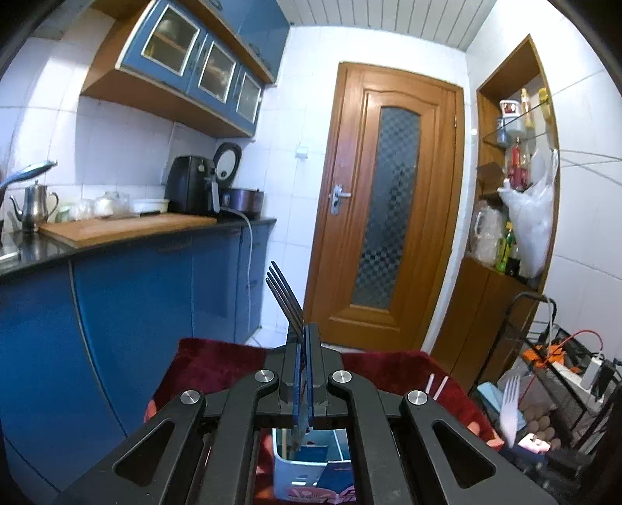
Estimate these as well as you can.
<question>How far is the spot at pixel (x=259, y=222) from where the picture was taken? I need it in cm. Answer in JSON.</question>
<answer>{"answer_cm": 127.8}</answer>
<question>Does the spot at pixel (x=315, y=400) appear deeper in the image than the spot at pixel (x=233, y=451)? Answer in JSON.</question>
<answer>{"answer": true}</answer>
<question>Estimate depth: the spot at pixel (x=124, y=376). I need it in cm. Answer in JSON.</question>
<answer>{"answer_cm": 49.3}</answer>
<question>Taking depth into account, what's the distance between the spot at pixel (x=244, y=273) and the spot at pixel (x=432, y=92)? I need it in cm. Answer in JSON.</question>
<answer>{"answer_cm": 163.7}</answer>
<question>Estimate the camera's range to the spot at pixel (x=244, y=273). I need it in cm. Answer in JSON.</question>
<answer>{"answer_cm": 125.1}</answer>
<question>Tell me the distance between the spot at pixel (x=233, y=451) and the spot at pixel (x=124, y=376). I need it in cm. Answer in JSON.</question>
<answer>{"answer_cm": 73.3}</answer>
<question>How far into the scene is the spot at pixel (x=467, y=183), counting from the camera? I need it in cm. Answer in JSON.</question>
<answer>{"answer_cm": 117.7}</answer>
